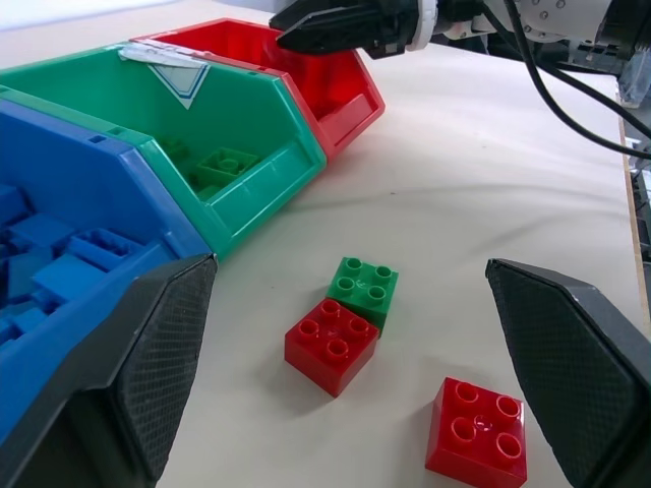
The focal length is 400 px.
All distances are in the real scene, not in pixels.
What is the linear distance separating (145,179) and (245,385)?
102mm

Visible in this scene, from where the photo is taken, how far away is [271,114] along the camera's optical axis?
10.43 inches

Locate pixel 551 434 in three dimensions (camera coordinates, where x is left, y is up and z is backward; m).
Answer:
(-0.043, -0.036, -0.074)

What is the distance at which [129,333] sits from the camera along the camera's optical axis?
0.207 ft

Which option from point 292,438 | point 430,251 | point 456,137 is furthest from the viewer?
point 456,137

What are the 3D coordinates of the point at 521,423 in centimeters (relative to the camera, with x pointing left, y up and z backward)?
(-7.5, -6.8, -15.1)

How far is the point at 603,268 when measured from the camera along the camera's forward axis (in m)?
0.253

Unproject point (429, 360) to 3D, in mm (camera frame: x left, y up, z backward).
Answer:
(-52, -57, -196)

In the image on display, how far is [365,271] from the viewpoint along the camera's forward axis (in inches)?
8.43

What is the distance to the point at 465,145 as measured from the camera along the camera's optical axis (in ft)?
1.243

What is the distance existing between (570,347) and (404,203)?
237mm

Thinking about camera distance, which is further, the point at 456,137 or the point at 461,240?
the point at 456,137

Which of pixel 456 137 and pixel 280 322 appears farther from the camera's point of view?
pixel 456 137

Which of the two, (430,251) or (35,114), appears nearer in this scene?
(35,114)

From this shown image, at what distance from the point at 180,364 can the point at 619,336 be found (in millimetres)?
77

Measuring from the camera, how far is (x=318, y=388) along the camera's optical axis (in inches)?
7.19

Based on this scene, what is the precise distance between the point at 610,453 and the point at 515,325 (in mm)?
32

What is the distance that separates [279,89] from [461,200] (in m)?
0.157

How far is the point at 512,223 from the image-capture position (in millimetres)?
287

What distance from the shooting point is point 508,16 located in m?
0.268

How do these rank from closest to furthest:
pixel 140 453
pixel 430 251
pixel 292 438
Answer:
pixel 140 453 < pixel 292 438 < pixel 430 251

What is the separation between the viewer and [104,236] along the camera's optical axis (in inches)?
7.48

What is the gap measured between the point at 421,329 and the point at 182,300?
0.514 ft
